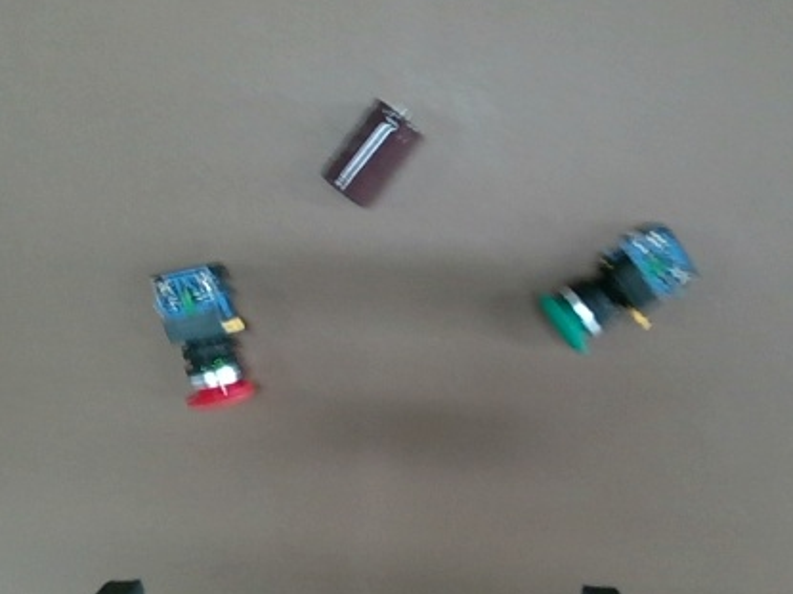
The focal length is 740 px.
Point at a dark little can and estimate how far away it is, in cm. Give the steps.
Pixel: (385, 138)
Endpoints: (342, 193), (404, 111)
Apparent span = √((404 - 342)² + (193 - 111)²) = 103 px
Physical span ≈ 5.4 cm
Distance = focal length × physical span / apparent span = 740 × 5.4 / 103 = 38.8 cm
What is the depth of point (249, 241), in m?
0.425
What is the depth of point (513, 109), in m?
0.405
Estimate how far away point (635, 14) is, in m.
0.392
